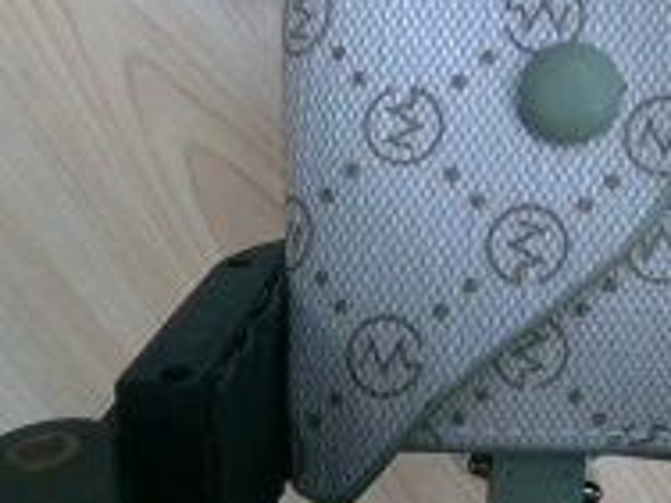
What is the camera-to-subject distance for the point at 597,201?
0.251 ft

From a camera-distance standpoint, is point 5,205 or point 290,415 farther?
point 5,205

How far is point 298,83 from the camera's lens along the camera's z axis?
0.083 m

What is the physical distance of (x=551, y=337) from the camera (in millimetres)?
80

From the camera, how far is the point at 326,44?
80 mm

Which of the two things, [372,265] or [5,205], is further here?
[5,205]

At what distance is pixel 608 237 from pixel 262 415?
1.57 inches

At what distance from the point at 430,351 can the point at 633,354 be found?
22mm

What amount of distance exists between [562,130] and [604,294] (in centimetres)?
1.8

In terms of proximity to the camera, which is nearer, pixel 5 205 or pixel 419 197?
pixel 419 197

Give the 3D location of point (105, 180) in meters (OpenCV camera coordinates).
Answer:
(-0.060, -0.019, 0.222)

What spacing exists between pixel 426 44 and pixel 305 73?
0.043 ft

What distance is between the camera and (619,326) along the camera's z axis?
0.078 m

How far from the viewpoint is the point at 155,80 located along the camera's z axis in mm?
221

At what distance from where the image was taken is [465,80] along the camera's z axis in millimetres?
78

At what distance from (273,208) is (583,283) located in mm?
155

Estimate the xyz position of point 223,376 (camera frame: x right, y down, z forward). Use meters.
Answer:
(-0.010, 0.011, 0.072)

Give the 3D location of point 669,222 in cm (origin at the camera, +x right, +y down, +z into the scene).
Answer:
(3.5, -0.3, 7.6)

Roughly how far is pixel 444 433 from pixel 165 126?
160mm

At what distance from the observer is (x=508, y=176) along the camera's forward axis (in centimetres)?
7.8

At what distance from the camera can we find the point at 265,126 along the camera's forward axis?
8.81 inches
